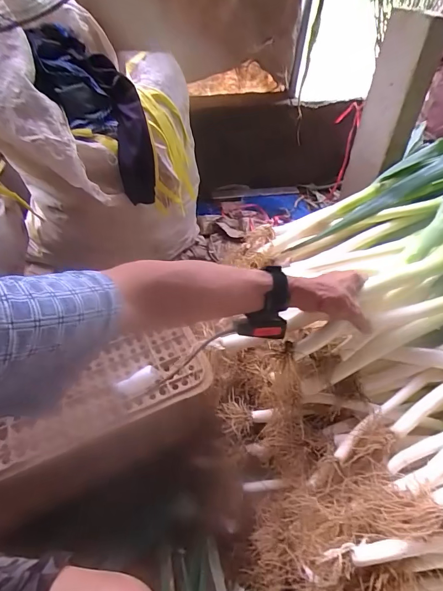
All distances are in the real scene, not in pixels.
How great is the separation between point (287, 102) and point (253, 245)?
78.1 cm

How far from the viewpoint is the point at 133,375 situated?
2.197 ft

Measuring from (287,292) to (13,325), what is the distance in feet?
1.032

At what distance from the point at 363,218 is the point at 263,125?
77.9 cm

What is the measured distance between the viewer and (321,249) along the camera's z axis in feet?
2.526

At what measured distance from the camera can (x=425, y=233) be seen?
0.645 meters

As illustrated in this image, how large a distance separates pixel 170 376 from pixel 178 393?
0.115ft

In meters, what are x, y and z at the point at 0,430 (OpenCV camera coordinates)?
(-0.354, 0.216, 0.589)

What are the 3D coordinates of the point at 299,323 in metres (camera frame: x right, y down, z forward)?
(0.116, 0.041, 0.544)

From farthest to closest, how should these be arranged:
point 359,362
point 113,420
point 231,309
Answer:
1. point 113,420
2. point 359,362
3. point 231,309

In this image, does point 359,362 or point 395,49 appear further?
point 395,49

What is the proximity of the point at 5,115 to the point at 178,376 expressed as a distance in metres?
0.575

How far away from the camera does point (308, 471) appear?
1.951ft

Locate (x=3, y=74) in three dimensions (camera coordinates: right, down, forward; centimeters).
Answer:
(-39.2, -39.6, 65.9)

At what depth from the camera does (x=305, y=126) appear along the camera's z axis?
54.01 inches

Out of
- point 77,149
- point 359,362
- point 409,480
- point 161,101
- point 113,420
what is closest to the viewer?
point 409,480

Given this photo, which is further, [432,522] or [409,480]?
[409,480]

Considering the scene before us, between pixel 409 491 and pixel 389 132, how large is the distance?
0.845 m

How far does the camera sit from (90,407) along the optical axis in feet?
2.069

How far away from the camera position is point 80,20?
750 mm

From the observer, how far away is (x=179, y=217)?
1021 millimetres

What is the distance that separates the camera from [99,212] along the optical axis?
886 mm
